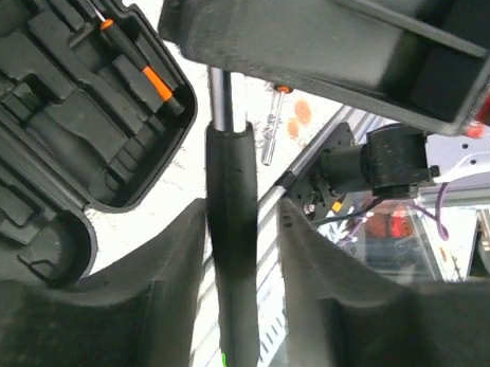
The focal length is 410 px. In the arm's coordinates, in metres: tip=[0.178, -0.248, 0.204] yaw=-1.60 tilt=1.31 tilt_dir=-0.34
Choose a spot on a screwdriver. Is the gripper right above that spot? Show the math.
Screwdriver: pixel (110, 29)
Where the gripper would land: (37, 234)
Error right in the image ≈ 0.028 m
Error up in the image ≈ 0.159 m
Image right, in the arm's axes = (cos(yaw), sin(yaw)) = (cos(-1.60), sin(-1.60)) = (-0.029, -1.000)
Image up, in the arm's axes = (-sin(yaw), cos(yaw)) = (1.000, -0.029)
Move = error right × image right + error up × image up = 0.028 × (-0.029, -1.000) + 0.159 × (1.000, -0.029) = (0.158, -0.033) m
Goal = tip + move = (0.178, -0.248) + (0.158, -0.033) = (0.336, -0.281) m
Length of the move = √(0.158² + (-0.033)²) = 0.161 m
Lined up (within 0.02 m)? 0.161 ≥ 0.02, so no
